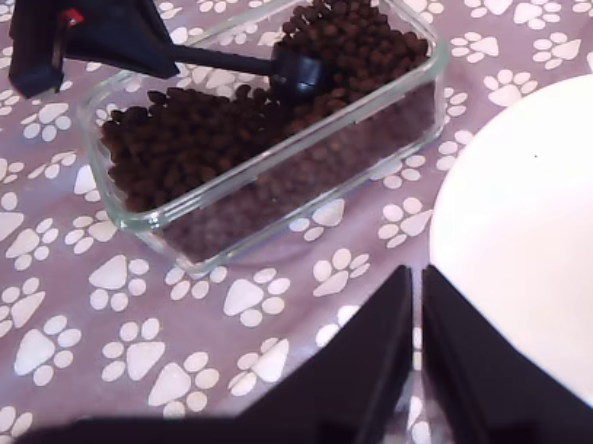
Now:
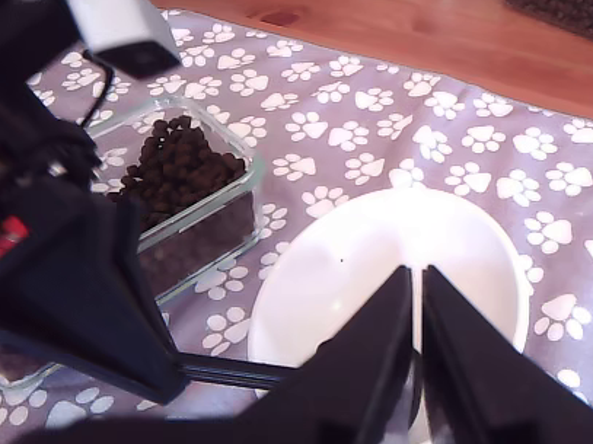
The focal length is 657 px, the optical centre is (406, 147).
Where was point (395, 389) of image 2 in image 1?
on the gripper
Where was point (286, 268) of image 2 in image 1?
[469, 161]
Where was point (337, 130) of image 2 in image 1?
[524, 5]
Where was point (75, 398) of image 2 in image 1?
[252, 277]
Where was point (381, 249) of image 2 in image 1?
[586, 146]
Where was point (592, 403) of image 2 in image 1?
out of view
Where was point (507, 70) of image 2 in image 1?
out of view
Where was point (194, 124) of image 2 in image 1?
out of view
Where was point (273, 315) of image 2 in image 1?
[457, 213]
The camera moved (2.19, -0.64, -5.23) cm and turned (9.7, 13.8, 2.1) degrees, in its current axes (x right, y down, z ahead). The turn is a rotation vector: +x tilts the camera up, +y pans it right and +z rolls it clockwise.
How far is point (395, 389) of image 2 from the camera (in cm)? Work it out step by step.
Same point in image 1: it moves with the camera, so can't triangulate
Depth by eye: about 9.9 cm
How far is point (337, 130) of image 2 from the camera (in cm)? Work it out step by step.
Same point in image 1: (524, 5)
Lens distortion: small
Corrected for the turn = (524, 5) rotated by (-9.7, -13.8, -2.1) degrees = (360, 119)
Shift in x = 360 - 337 = 23 px
Pixels from centre = 360 - 406 = -46 px
Depth = (focal length * move right - pixels from centre * move ahead) / shift = (657 * 2.19 - (-46) * (-5.23)) / 23 = (1438.83 - 240.58) / 23 = 1198.25 / 23 = 52.1 cm
